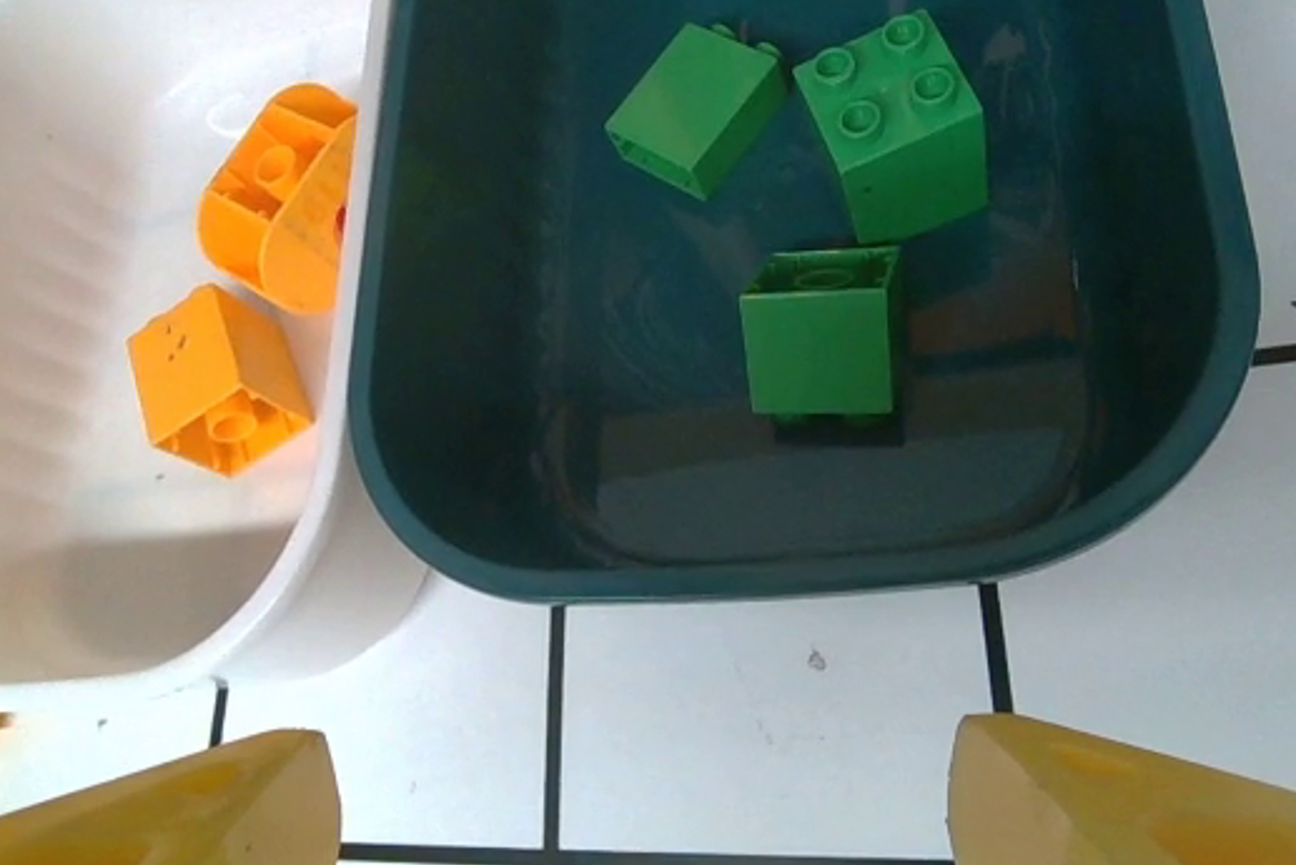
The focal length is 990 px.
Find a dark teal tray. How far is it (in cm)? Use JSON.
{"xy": [562, 445], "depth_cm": 25.3}
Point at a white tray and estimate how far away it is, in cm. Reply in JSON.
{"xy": [18, 557], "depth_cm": 29.5}
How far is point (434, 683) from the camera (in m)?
0.248
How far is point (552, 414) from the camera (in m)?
0.256
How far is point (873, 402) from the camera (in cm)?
21.4
